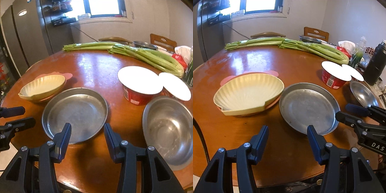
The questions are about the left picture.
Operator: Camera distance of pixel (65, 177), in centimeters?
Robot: 10.0
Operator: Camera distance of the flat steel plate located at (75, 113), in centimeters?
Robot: 19.1
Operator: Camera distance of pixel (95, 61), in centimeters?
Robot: 39.2
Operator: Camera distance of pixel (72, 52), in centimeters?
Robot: 54.4
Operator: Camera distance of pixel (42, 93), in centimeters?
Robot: 18.0
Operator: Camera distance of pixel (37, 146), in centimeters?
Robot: 13.6
